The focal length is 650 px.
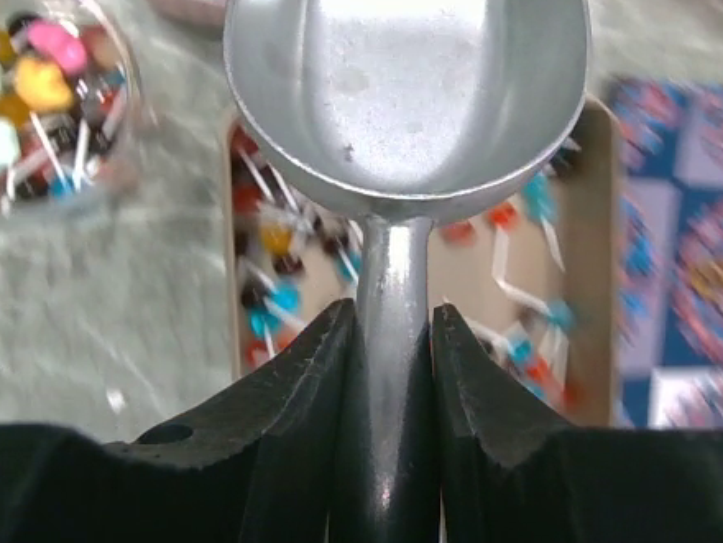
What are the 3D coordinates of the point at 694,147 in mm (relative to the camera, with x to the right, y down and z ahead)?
(198, -74, 366)

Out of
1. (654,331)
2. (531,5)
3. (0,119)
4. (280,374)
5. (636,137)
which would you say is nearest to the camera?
(280,374)

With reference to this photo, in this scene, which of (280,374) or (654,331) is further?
(654,331)

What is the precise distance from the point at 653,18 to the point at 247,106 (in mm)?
307

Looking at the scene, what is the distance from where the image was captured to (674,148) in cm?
36.2

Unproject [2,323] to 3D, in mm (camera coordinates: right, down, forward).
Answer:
(-164, 23, 309)

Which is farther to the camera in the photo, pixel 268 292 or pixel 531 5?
pixel 268 292

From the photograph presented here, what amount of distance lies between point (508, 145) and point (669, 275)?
0.908ft

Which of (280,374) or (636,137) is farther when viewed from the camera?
(636,137)

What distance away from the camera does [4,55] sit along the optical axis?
27.3 cm

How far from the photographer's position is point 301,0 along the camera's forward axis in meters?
0.16

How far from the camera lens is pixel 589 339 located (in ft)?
1.10

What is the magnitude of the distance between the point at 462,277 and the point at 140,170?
0.557ft

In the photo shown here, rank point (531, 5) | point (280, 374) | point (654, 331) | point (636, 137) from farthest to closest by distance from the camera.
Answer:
point (654, 331), point (636, 137), point (531, 5), point (280, 374)

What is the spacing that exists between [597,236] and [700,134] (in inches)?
4.42

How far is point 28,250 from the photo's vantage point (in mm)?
307

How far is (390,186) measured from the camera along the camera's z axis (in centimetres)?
15.2

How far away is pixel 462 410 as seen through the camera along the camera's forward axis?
8.7cm

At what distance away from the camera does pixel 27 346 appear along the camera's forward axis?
313 mm

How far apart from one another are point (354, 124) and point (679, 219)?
291 millimetres

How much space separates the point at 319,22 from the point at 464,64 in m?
0.04

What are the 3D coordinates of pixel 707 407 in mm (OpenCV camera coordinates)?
(220, 87, 397)

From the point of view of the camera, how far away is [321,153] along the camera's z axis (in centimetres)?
15.1
